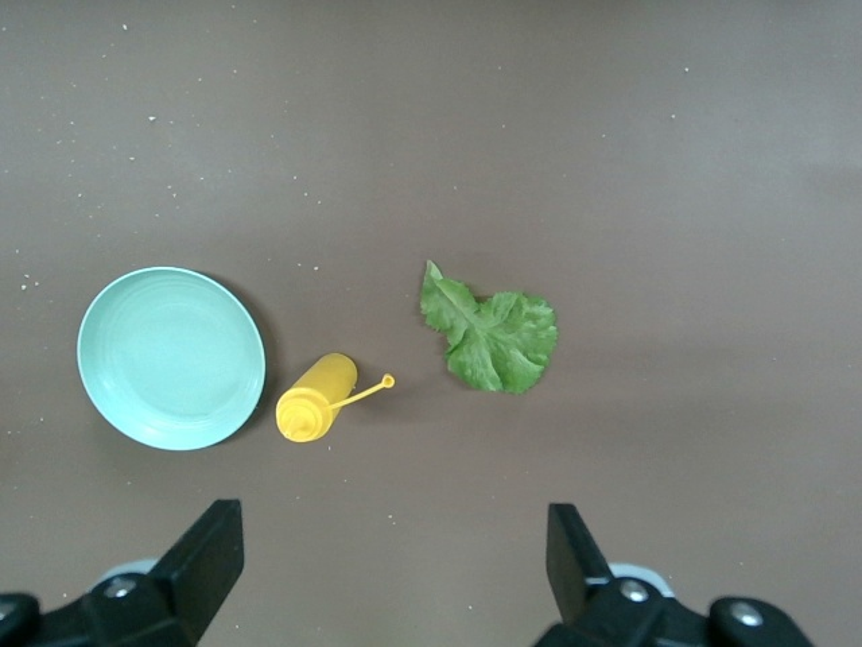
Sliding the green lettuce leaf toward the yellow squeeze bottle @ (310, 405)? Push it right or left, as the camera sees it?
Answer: left
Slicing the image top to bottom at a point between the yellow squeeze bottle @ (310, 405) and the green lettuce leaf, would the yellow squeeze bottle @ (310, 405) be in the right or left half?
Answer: left
